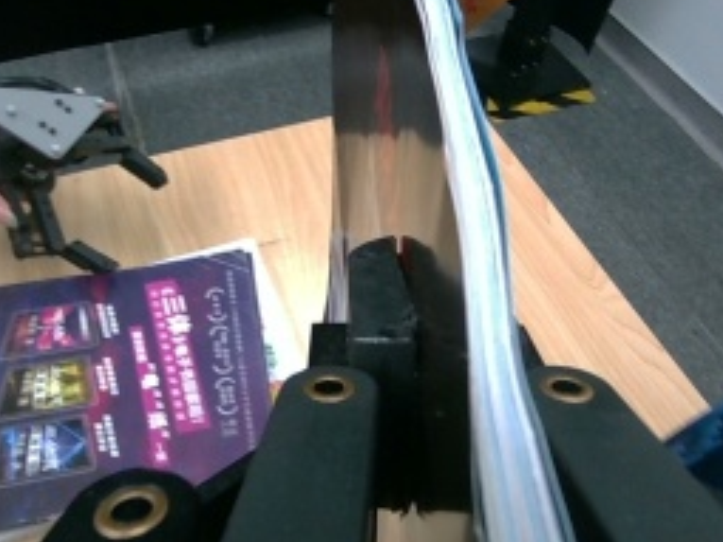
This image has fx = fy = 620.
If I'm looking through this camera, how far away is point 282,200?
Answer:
about 23.6in
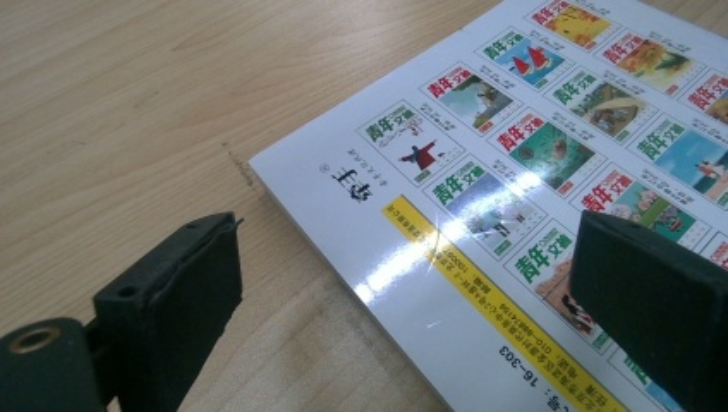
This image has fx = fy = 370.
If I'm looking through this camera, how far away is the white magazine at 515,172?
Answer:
about 5.2in
